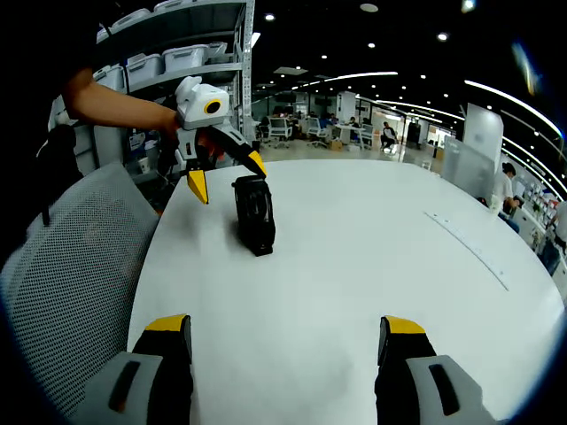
1. Which has the lower depth value, the point at x=244, y=74 or the point at x=376, y=197?
point at x=376, y=197
2. Which has the lower depth value, the point at x=276, y=68 or the point at x=390, y=313?
point at x=390, y=313
3. Which has the lower depth value, the point at x=355, y=183 or the point at x=195, y=260?
point at x=195, y=260
4. Range to the point at x=205, y=127, in centimeters? No need to be exact. Digits only.
26
